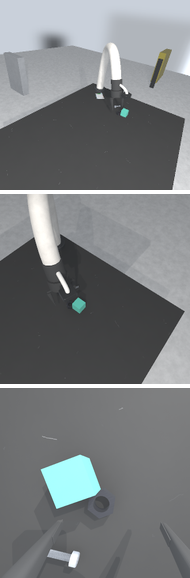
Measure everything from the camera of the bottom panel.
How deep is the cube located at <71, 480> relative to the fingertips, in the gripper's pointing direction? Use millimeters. 18 mm
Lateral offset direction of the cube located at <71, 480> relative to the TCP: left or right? Left
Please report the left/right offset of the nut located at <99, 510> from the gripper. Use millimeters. 13 mm left
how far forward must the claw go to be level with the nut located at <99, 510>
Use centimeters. 3.3 cm
